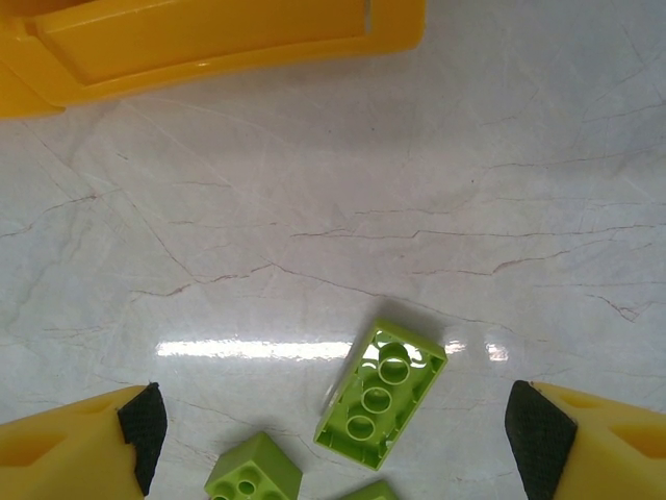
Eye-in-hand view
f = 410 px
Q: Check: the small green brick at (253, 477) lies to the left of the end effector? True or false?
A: true
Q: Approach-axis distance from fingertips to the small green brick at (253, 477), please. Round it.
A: 5 centimeters
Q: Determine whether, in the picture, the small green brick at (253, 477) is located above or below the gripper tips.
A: below
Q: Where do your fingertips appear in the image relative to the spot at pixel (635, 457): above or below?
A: above
